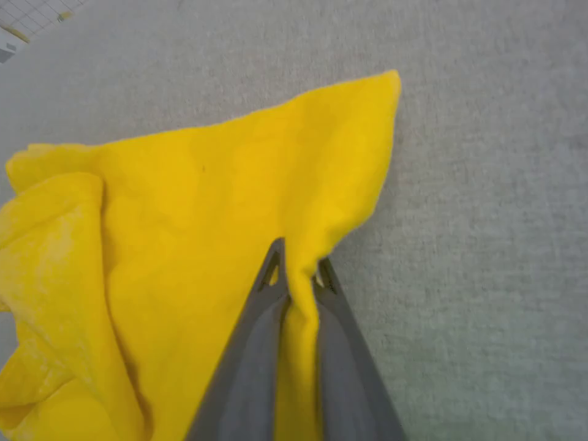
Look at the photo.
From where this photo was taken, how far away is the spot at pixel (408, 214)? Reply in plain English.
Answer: In this image, the depth of the spot at pixel (408, 214) is roughly 117 millimetres.
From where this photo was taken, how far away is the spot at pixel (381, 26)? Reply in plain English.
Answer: In this image, the depth of the spot at pixel (381, 26) is roughly 146 millimetres.
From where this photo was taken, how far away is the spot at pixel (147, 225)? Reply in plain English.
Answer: In this image, the depth of the spot at pixel (147, 225) is roughly 150 millimetres.
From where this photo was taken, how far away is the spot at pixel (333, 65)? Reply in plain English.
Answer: In this image, the depth of the spot at pixel (333, 65) is roughly 149 millimetres.
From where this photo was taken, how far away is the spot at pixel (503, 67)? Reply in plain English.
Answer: In this image, the depth of the spot at pixel (503, 67) is roughly 119 millimetres.
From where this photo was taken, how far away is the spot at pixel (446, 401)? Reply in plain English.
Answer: In this image, the depth of the spot at pixel (446, 401) is roughly 99 millimetres.
